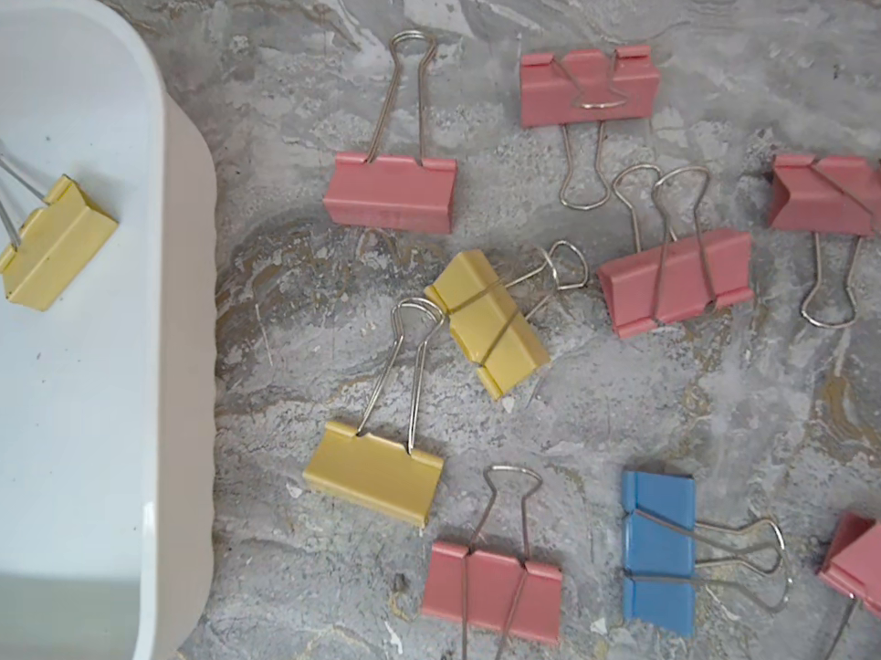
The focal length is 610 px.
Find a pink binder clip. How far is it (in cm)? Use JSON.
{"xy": [384, 190], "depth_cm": 24.4}
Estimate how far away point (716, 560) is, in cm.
23.1
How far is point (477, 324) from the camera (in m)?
0.24
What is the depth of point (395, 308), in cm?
25.6
